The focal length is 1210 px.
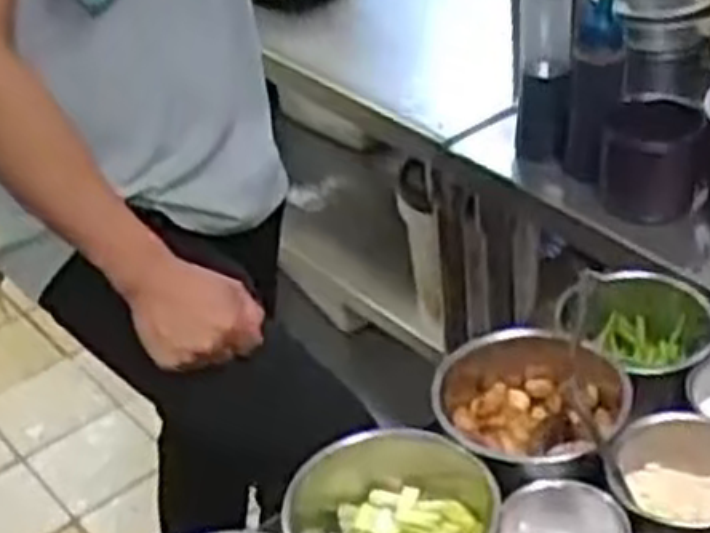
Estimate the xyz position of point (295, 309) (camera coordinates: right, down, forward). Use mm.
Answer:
(-103, 75, 2088)

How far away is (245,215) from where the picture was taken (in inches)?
49.73

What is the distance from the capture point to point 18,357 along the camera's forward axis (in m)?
2.29

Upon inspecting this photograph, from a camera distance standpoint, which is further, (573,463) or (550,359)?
(550,359)

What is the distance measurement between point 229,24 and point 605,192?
15.94 inches

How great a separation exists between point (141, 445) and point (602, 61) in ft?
4.57

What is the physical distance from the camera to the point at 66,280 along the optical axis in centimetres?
115.9

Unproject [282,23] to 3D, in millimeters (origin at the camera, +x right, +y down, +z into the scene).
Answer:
(-92, -308, 1549)

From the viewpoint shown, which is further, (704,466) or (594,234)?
(594,234)

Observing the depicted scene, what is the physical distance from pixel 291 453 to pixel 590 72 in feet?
1.60

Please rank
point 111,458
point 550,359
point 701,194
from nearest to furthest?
point 550,359 → point 701,194 → point 111,458

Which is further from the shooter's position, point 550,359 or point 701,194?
point 701,194

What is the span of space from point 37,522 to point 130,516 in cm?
15.2

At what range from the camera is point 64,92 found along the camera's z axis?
1.13m

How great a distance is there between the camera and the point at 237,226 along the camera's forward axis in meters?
1.25

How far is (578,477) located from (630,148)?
35.5 centimetres

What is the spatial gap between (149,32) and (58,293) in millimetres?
264

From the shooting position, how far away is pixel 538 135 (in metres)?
1.24

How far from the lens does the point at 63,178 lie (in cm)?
106.5

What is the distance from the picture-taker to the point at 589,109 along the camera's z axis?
1198mm

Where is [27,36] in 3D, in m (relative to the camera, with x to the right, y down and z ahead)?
(-0.286, -0.201, 1.077)

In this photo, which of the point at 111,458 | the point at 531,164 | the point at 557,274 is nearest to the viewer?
the point at 531,164

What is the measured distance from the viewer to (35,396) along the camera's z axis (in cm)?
226.9
